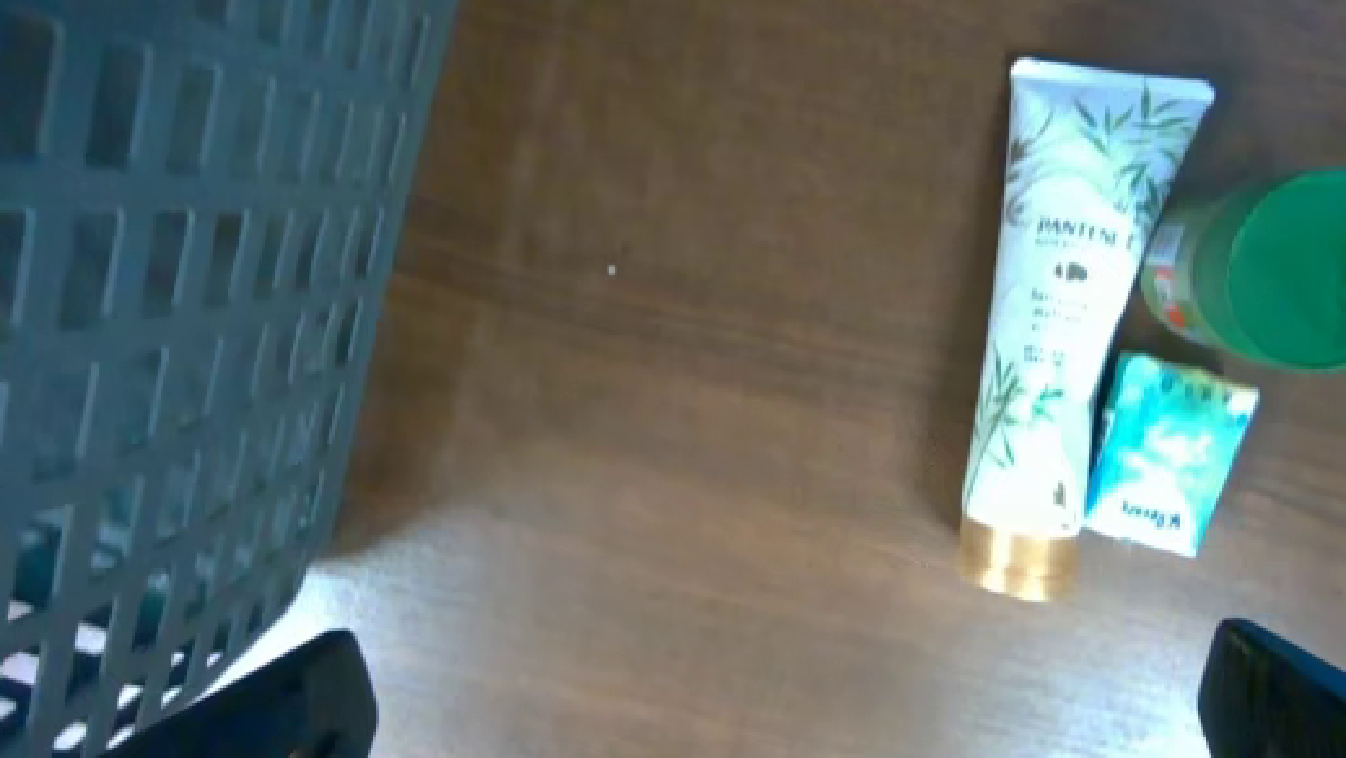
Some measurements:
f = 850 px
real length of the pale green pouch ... 2.9 in
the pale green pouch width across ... 2.0 in
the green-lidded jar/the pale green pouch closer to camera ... The green-lidded jar
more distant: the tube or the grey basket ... The tube
